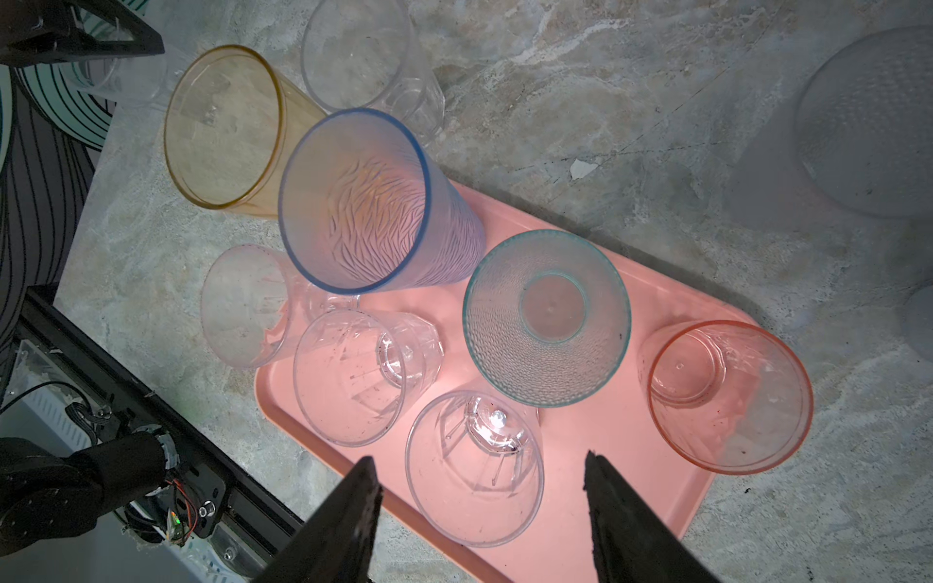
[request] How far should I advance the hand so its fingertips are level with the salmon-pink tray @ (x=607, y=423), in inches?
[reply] 4.9
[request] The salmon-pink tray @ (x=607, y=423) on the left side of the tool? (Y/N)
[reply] N
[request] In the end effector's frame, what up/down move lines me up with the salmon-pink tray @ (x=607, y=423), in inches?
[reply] 4.5 down
